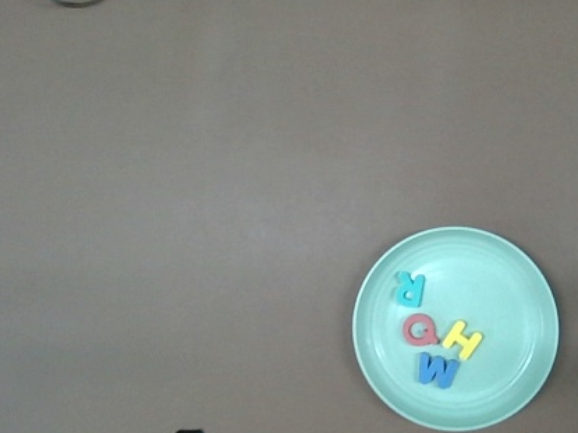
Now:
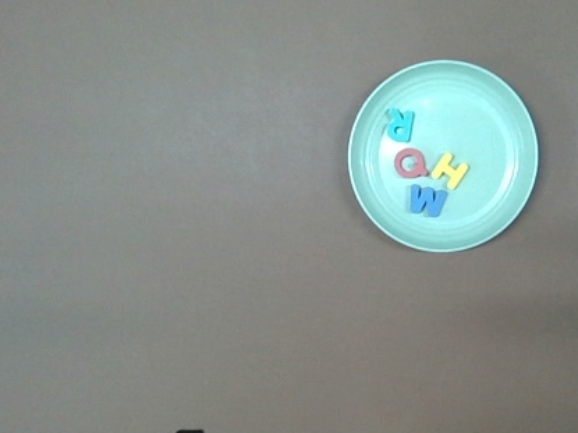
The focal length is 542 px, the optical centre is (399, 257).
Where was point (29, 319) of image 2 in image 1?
out of view
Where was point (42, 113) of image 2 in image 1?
[42, 261]
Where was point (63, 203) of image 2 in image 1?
[52, 354]
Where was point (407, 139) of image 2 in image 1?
[417, 305]
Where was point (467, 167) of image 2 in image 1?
[481, 337]
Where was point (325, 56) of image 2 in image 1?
[334, 214]
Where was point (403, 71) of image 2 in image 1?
[414, 236]
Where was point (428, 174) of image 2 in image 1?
[438, 342]
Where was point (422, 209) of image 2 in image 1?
[432, 379]
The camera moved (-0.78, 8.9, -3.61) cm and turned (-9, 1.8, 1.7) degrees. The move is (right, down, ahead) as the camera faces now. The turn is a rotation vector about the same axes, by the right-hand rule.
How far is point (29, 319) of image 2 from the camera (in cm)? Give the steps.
In image 1: out of view, so can't triangulate
Estimated depth ≈ 64.9 cm
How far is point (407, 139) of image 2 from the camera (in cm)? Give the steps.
In image 1: (417, 305)
Lens distortion: small
With the camera's turn undone = (417, 305) rotated by (9, -1.8, -1.7) degrees = (400, 219)
Disparity in y = 219 - 139 = 80 px
Pixels from centre = 219 - 257 = -38 px
Depth = (focal length × move down - pixels from centre × move ahead) / disparity = (542 × 8.9 - (-38) × (-3.61)) / 80 = (4823.8 - 137.18) / 80 = 4686.62 / 80 = 58.6 cm
